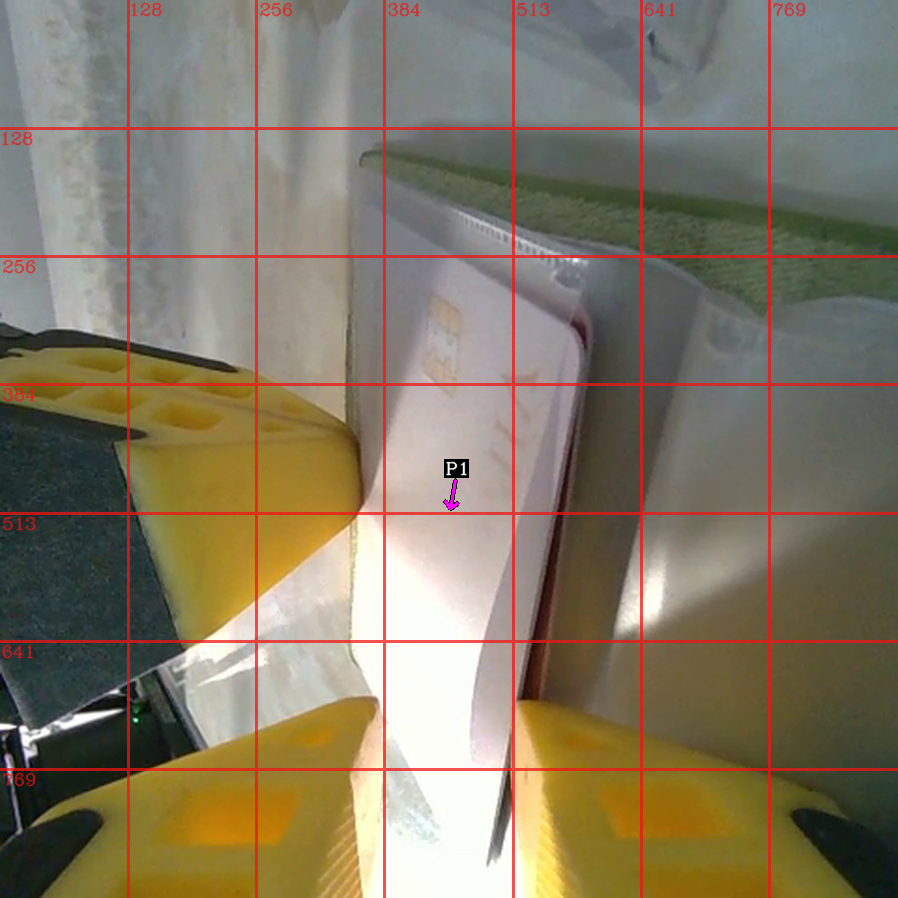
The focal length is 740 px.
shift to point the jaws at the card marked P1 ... 0.0 cm to the left, then 1.6 cm up.
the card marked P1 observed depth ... 11.4 cm.
